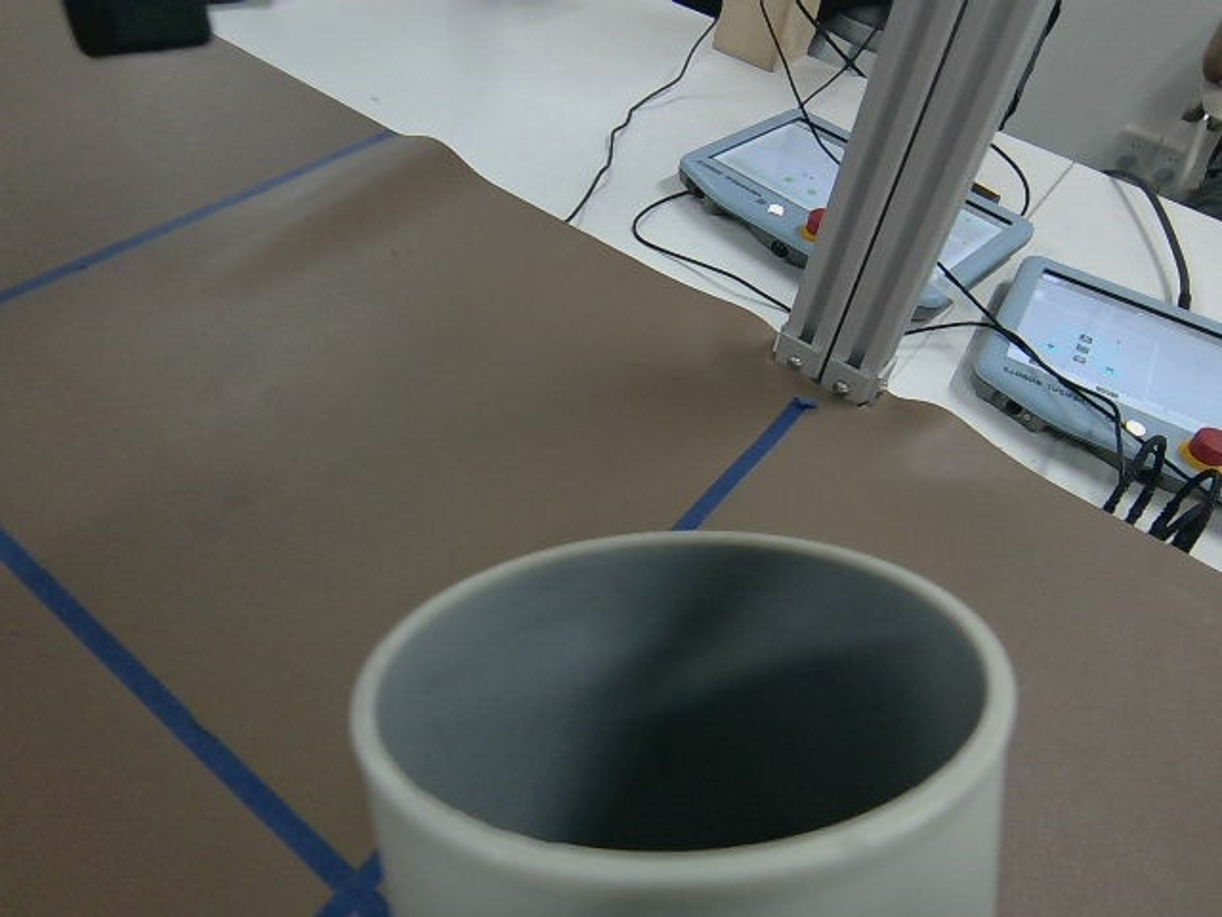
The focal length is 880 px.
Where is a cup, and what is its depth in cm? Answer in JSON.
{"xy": [669, 725], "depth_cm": 15.6}
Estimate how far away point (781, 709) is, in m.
0.149
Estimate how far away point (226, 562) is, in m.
0.411
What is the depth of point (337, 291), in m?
0.557
